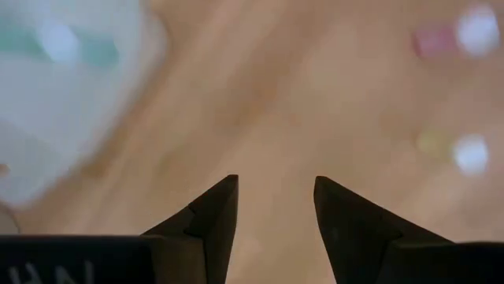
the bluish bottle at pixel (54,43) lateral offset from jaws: 20 centimeters to the left
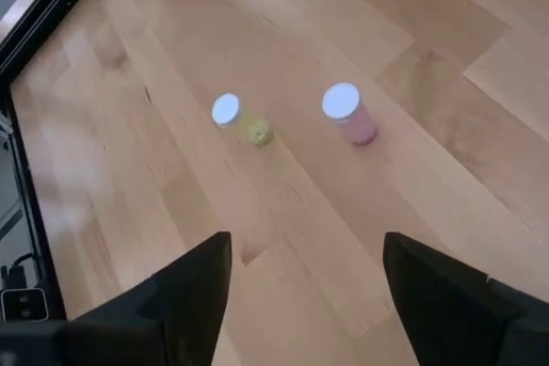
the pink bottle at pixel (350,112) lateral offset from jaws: 4 centimeters to the right
